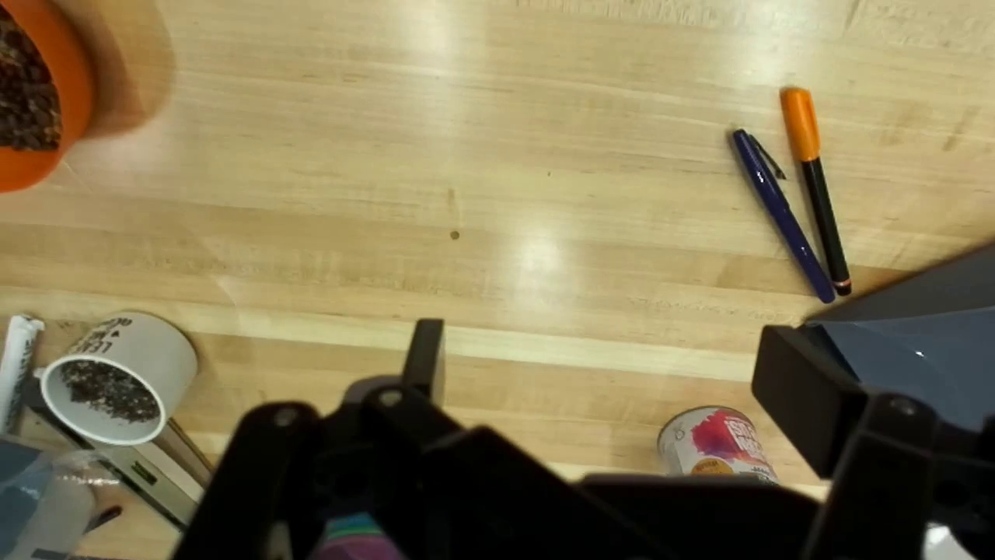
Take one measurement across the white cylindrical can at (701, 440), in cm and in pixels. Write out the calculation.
Actual size ≈ 7.4 cm
Opposite edges: (657, 437), (761, 445)
Size in the image = √((761 − 657)² + (445 − 437)²) = 104 px
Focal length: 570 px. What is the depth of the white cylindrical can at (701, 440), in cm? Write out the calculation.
Depth = focal length × actual size / size in the image = 570 × 7.4 / 104 = 40.6 cm
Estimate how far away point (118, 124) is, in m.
0.334
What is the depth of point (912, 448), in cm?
9.4
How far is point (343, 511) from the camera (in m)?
0.113
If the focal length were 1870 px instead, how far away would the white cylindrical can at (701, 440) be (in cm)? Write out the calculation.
Depth = focal length × actual size / size in the image = 1870 × 7.4 / 104 = 133.1 cm
